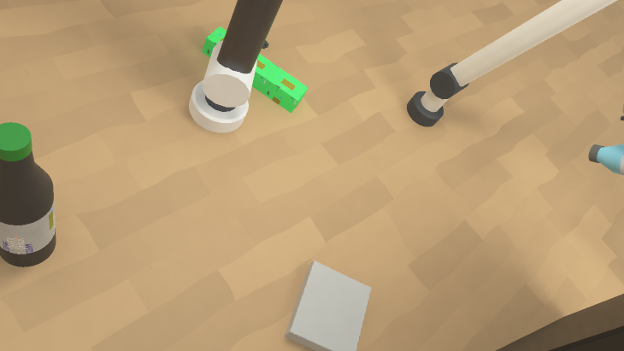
1. I'd like the distance from the camera to point [212, 96]. Report lengths in inches.
29.4
2. Let me know the depth of the bottle seen at [20, 199]. Report lengths in inches.
19.3
3. Now find how far point [378, 272] is from the box seen at [329, 312]. Report lengths in inches.
5.1
4. From where the camera is, is point [490, 284] the more distant one compared to point [313, 288]?
Yes
5. depth from camera for the box seen at [329, 312]
Report lengths in inches.
27.3
